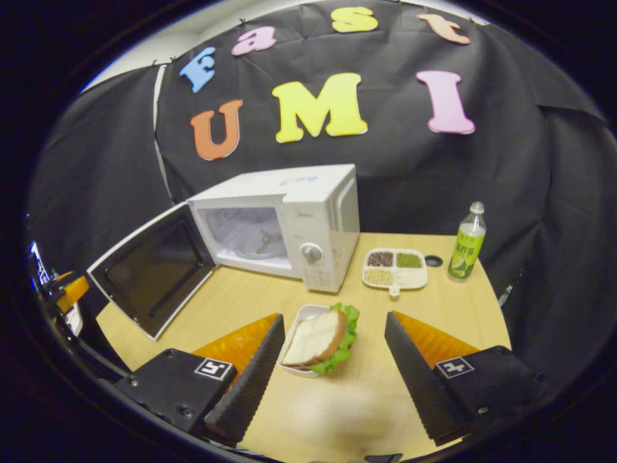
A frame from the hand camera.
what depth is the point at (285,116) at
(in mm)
683 mm
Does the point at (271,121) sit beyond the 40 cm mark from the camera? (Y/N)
Y
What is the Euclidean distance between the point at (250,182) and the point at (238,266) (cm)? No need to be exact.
27 cm
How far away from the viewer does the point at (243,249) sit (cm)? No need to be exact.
59 cm
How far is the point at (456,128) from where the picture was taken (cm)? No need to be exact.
47 cm
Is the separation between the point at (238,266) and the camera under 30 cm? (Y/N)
N
